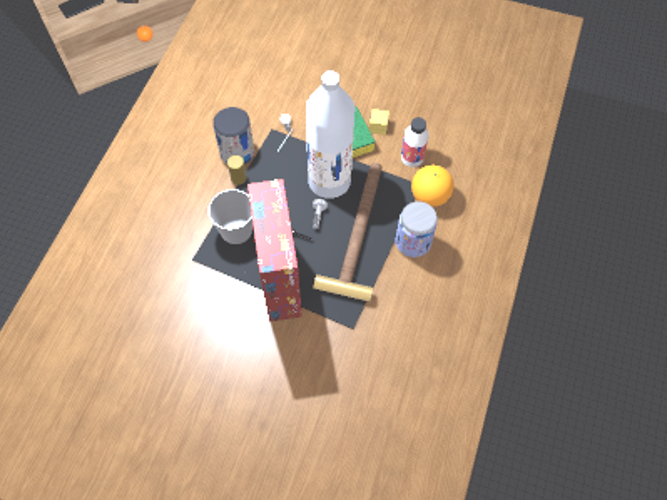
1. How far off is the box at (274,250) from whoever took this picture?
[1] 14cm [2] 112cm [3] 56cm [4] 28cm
[2] 112cm
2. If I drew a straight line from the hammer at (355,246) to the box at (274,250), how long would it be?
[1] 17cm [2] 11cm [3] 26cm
[3] 26cm
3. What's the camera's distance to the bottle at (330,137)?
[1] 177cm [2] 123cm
[2] 123cm
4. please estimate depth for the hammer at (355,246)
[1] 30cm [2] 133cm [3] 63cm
[2] 133cm
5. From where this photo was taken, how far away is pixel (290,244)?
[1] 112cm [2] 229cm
[1] 112cm
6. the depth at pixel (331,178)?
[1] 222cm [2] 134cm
[2] 134cm
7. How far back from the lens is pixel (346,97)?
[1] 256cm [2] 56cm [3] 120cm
[3] 120cm
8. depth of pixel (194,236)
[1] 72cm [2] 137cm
[2] 137cm
